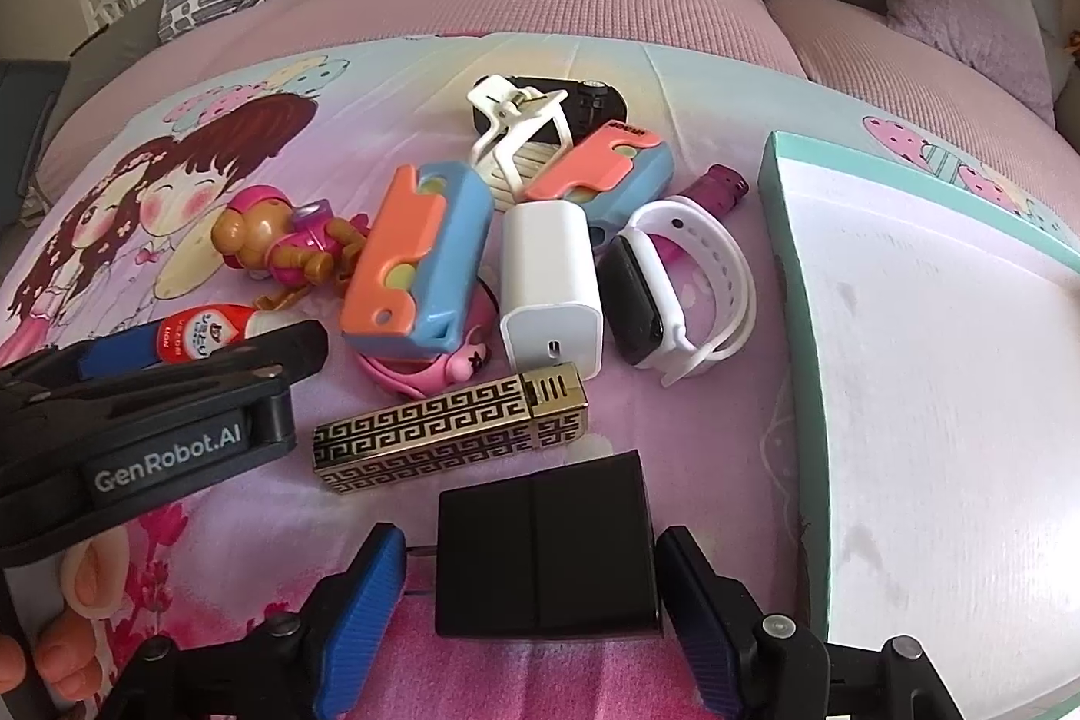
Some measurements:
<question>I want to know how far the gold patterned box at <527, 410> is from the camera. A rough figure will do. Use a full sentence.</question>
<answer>The camera sees the gold patterned box at <527, 410> at a depth of 13cm.</answer>
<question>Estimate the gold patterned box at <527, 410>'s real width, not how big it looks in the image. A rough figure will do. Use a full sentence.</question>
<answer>The breadth of the gold patterned box at <527, 410> is about 2cm.</answer>
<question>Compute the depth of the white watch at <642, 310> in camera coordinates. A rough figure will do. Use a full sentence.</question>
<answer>The white watch at <642, 310> has a depth from the camera of 13cm.</answer>
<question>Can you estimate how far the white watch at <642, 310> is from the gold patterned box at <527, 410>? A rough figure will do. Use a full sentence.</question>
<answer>Measured point to point, the gold patterned box at <527, 410> and the white watch at <642, 310> are 4cm apart.</answer>
